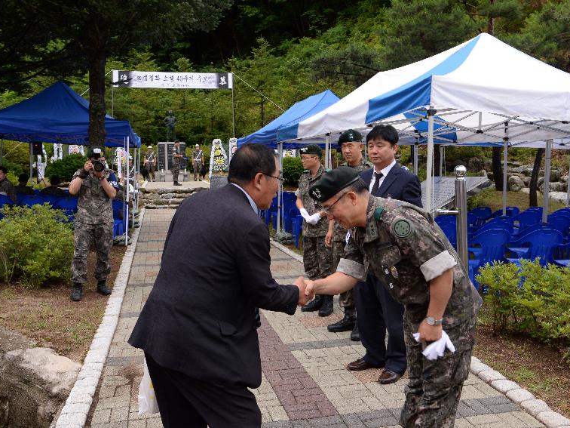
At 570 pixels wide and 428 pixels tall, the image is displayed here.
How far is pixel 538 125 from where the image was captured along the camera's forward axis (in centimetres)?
836

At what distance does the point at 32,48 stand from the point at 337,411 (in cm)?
1314

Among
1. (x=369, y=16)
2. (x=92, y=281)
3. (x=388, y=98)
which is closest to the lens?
(x=388, y=98)

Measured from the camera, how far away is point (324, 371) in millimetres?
4708

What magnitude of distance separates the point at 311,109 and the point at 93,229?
18.9ft

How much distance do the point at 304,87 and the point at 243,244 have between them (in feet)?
87.5

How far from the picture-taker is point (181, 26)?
40.3 feet

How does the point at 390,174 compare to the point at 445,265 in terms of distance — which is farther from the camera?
the point at 390,174

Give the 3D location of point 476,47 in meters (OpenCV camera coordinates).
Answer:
(2.61, -2.26, 7.47)

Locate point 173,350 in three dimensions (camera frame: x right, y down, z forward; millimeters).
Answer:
(-458, 559, 2280)

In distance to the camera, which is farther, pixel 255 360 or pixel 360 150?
pixel 360 150

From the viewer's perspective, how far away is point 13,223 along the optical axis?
7.92 meters

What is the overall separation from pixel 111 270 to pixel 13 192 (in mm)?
3910

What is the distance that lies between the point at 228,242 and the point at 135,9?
935cm

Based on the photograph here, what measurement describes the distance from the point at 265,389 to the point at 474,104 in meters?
3.74

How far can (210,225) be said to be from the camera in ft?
7.54

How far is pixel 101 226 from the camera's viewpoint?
7361 mm

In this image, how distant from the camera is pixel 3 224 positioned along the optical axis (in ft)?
26.3

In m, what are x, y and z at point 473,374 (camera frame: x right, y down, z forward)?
(1.57, 1.34, 4.59)

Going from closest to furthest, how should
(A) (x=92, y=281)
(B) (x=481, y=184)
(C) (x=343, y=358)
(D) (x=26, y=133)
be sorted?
(C) (x=343, y=358), (A) (x=92, y=281), (D) (x=26, y=133), (B) (x=481, y=184)

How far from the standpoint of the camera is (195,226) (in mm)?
2333

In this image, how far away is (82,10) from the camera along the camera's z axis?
33.9ft

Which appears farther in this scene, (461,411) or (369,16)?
(369,16)
